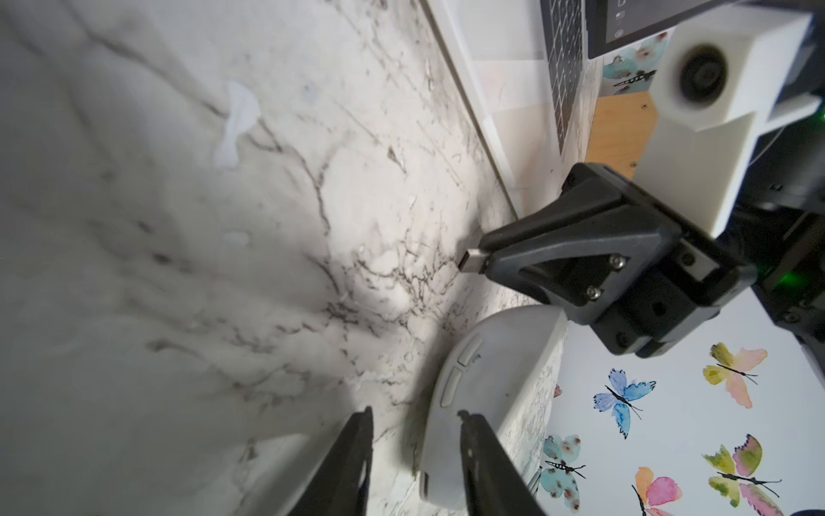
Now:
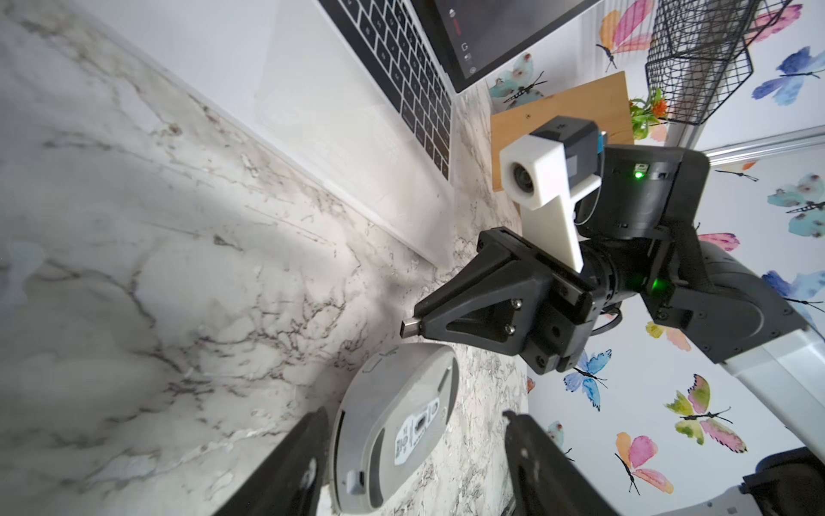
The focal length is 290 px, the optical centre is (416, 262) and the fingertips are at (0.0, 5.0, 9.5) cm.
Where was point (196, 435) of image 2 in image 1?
[337, 366]
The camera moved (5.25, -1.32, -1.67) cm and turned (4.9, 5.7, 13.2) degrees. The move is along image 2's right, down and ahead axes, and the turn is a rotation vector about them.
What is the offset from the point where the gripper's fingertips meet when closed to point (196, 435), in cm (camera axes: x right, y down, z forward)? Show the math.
In image 1: (337, 366)
Lens distortion: small
Corrected for the turn = (337, 366) rotated by (-4.9, -5.7, -13.2) degrees = (333, 418)
Shift in x = 333 - 196 = 137 px
Pixels from centre = 333 - 416 = -83 px
Depth = (focal length · move right - pixels from centre · move ahead) / shift = (290 · 5.25 - (-83) · (-1.67)) / 137 = (1522.5 - 138.61) / 137 = 1383.89 / 137 = 10.1 cm
Right of the camera ≈ -7.7 cm
Down from the camera ≈ 5.6 cm
From the fingertips = (right, down, depth) - fingertips = (-7.7, 5.6, 10.1) - (0.0, 5.0, 9.5) = (-7.7, 0.6, 0.6) cm
Would closing now pinch that exact spot? no
